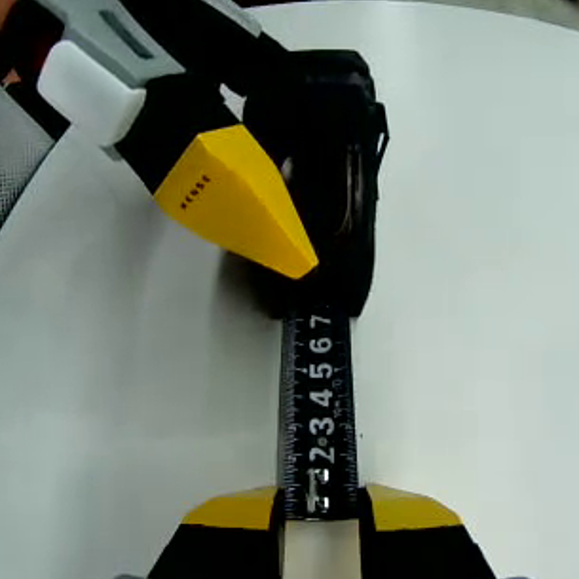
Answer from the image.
Depth estimate for the black tape measure at [319, 460], please. (Unit: cm) A rough figure will do. Reply in plain English. Maybe 12cm.
